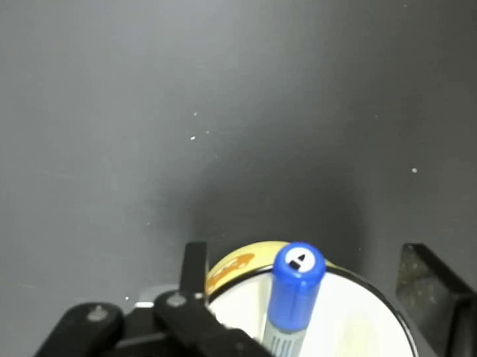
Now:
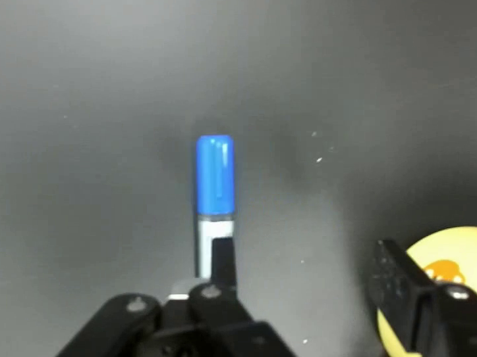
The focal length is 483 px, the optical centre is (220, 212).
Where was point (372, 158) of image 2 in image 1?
[240, 154]
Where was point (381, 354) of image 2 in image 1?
hidden
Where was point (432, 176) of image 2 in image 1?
[289, 192]
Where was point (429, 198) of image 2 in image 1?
[280, 210]
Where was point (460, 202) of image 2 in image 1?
[307, 225]
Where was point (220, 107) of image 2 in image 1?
[120, 59]
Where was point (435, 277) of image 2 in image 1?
[232, 263]
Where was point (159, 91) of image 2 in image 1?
[72, 25]
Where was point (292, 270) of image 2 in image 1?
[135, 228]
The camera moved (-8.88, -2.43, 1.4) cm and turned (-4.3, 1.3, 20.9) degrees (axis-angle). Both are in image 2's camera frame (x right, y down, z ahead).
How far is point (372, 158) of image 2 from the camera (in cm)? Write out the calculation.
In image 1: (240, 154)
Lens distortion: small
With the camera's turn undone = (240, 154) rotated by (4.3, -1.3, -20.9) degrees = (201, 116)
Disparity in x = 201 - 372 = -171 px
Pixels from centre = 201 - 220 = -19 px
Depth = (focal length × move right - pixels from centre × move ahead) / disparity = (483 × (-8.88) - (-19) × 1.4) / (-171) = (-4289.04 - (-26.6)) / (-171) = -4262.44 / (-171) = 24.9 cm
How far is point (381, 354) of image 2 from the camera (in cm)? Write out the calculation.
In image 1: hidden, so can't triangulate
Depth by eye ≈ 26.8 cm
